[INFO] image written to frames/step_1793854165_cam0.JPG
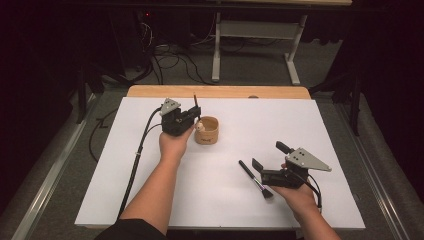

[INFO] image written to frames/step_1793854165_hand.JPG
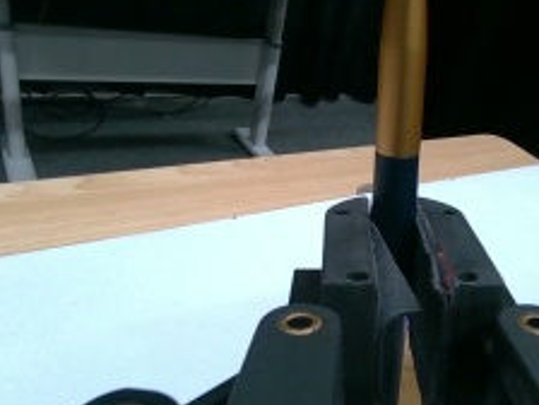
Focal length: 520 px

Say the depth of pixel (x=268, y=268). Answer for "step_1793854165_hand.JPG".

0.30 m, roughly.

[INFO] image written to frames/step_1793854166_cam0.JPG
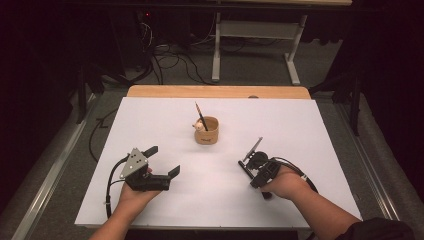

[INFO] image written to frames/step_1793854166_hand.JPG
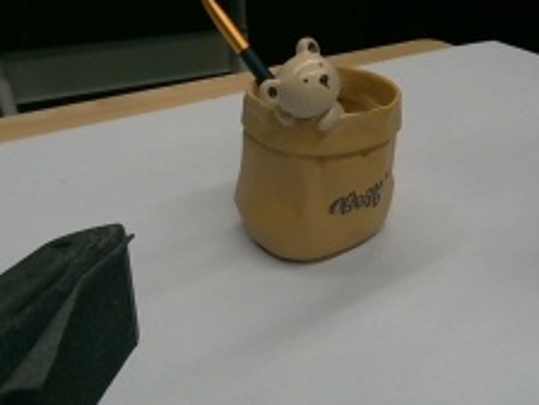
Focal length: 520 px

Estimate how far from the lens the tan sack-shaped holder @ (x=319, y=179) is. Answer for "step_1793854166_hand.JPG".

About 0.24 m.

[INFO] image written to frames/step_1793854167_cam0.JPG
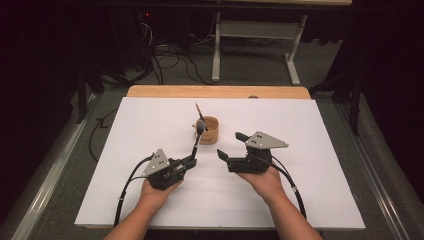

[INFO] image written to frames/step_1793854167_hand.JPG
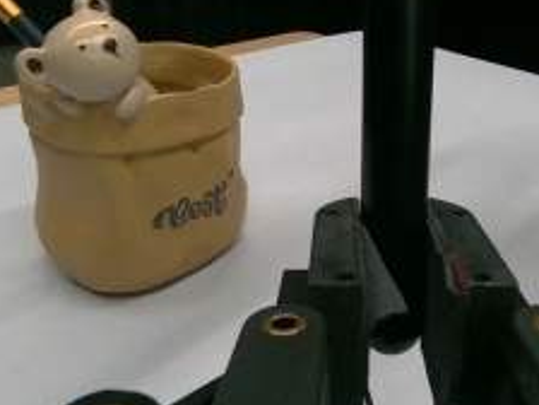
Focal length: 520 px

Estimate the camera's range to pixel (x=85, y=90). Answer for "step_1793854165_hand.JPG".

The depth is 1.89 m.

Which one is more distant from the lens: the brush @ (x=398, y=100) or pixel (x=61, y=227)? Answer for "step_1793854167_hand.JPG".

That's pixel (x=61, y=227).

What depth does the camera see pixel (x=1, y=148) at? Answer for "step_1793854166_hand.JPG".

Its depth is about 0.38 m.

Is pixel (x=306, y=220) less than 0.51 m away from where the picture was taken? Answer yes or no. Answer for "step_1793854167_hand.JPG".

yes

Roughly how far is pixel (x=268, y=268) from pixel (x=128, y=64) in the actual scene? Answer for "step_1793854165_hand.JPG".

1.42 m or so.

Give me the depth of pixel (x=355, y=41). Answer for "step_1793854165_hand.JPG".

Depth: 2.24 m.

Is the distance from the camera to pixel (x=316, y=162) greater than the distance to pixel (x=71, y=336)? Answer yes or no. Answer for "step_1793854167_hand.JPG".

yes

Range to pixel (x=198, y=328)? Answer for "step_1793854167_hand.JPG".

Maybe 0.19 m.

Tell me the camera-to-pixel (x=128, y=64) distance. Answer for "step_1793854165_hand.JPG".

Approximately 1.59 m.

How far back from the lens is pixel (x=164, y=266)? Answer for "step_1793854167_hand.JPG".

Around 0.21 m.

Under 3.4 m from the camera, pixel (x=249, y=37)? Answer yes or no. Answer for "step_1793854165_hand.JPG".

yes

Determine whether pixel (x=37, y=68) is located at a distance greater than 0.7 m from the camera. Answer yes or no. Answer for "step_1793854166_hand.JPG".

yes

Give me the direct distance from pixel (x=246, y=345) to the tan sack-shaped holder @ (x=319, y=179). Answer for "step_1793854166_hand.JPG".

Just about 0.08 m.

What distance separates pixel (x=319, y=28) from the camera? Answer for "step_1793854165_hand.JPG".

It's roughly 2.12 m from the lens.

